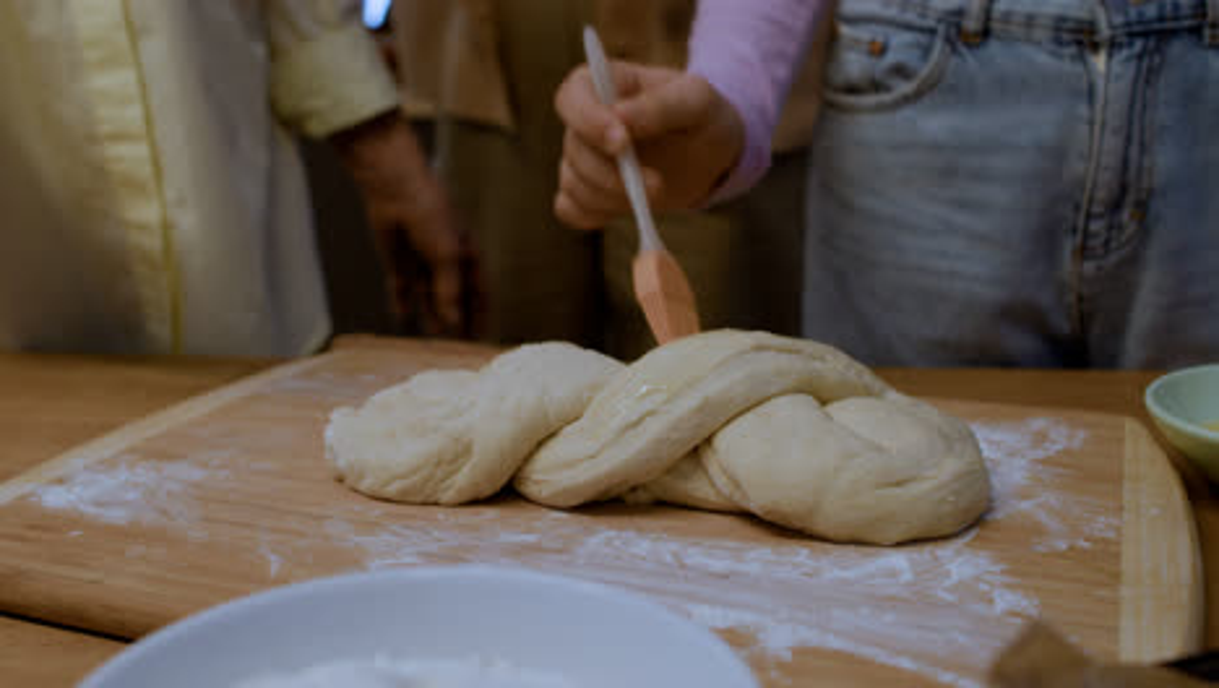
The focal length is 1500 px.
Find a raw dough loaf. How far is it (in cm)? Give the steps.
Position in the image: (675, 436)
Opposite edges: (332, 420), (978, 452)
Apparent size = √((978 - 332)² + (452 - 420)²) = 647 px
Physical size ≈ 33.0 cm
Depth = focal length × physical size / apparent size = 1500 × 33.0 / 647 = 76.5 cm
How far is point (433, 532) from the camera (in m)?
0.75
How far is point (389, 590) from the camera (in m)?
0.56
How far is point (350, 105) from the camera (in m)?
1.12
